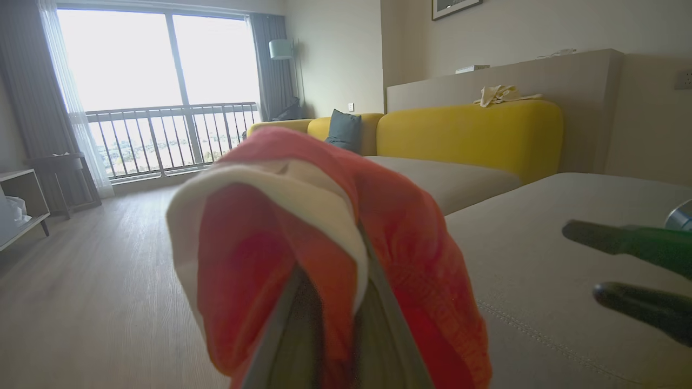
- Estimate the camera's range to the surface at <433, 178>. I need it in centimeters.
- 114.8 cm
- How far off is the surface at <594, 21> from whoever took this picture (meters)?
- 1.260 m
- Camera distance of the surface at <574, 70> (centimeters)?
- 117.5 cm
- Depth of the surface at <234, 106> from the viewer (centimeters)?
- 343.0 cm
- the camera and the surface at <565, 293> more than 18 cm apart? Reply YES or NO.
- YES
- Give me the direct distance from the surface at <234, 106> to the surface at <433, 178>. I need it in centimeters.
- 306.9 cm
